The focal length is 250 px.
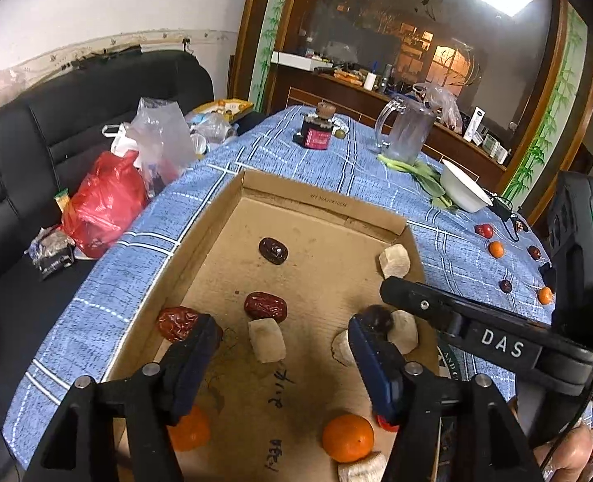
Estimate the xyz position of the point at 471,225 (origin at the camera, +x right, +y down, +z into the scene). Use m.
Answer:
(0.337, -0.032, 0.403)

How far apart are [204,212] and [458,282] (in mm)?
317

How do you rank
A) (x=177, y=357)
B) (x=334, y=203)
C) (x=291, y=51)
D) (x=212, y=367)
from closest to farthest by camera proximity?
(x=177, y=357)
(x=212, y=367)
(x=334, y=203)
(x=291, y=51)

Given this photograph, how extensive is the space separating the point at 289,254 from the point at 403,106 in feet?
1.323

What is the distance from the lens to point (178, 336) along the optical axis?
0.449 ft

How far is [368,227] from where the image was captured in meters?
0.289

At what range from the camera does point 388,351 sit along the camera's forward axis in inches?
3.06

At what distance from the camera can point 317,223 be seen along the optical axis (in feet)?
0.944

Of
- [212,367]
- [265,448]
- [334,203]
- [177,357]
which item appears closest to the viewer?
[177,357]

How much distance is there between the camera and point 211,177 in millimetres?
293

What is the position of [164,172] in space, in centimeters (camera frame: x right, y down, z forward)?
(-35.6, -19.1, 60.5)

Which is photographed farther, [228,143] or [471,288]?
[228,143]

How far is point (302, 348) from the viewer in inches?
6.83

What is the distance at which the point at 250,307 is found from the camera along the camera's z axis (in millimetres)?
171

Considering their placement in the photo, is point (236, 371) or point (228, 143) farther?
point (228, 143)

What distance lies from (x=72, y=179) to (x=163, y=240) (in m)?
0.735

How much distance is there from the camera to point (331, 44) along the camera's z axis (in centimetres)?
101.2

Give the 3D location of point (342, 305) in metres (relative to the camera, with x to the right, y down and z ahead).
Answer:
(0.040, 0.056, 0.212)

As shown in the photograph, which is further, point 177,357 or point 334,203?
point 334,203

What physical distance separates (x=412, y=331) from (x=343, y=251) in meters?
0.113

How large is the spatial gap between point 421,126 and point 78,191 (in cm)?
75.2

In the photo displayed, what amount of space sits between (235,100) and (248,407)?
1.355m

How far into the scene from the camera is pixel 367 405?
0.497 ft
